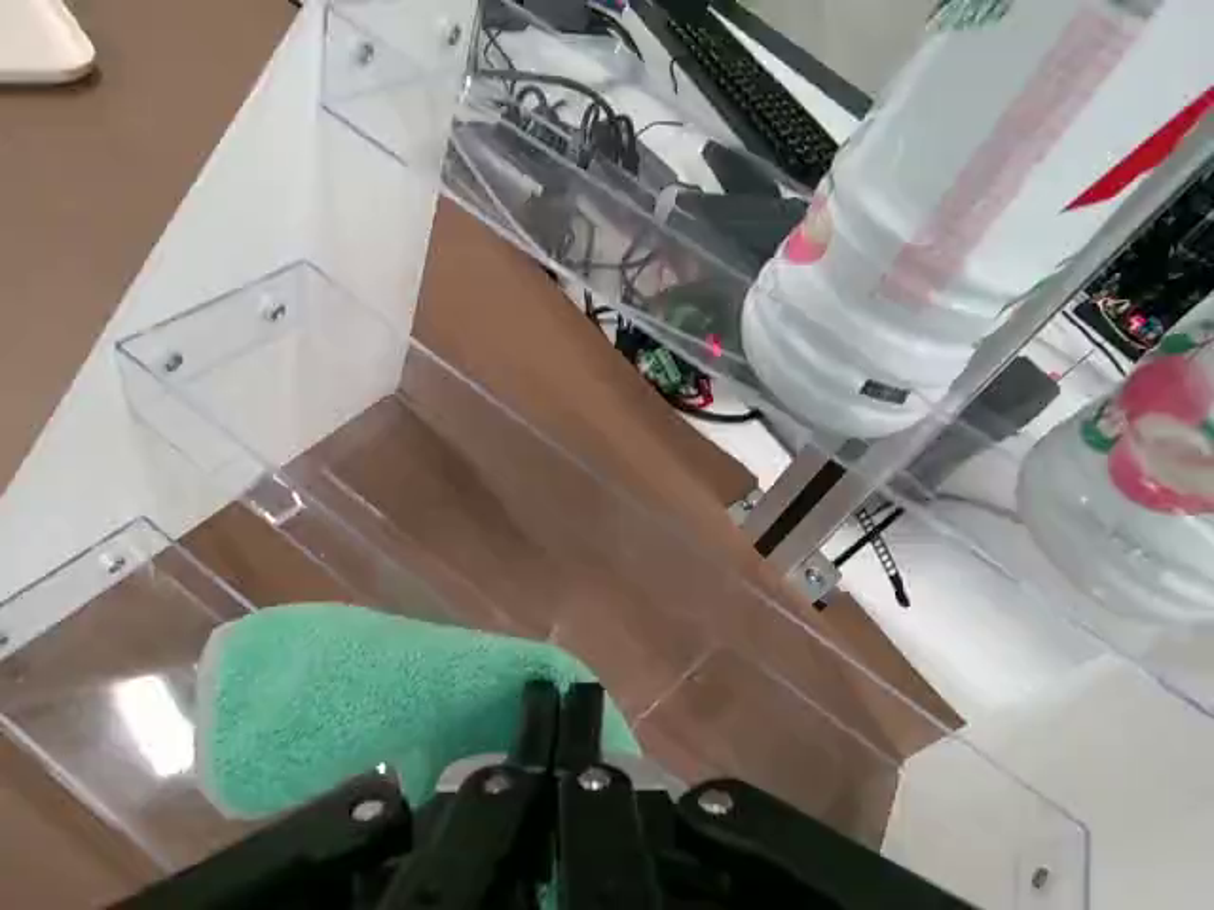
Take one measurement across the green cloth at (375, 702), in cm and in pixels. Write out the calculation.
Physical size ≈ 8.0 cm
Edge pixels: (193, 720), (589, 681)
Size in the image = sqrt((589 - 193)^2 + (720 - 681)^2) = 398 px
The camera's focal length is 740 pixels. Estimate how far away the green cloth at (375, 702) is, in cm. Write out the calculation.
Depth = focal length * physical size / size in the image = 740 * 8.0 / 398 = 14.9 cm
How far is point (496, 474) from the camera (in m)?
0.41
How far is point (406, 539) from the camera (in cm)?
36.3
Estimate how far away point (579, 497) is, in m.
0.42
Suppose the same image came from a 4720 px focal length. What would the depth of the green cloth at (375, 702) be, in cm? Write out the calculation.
Depth = focal length * physical size / size in the image = 4720 * 8.0 / 398 = 94.9 cm
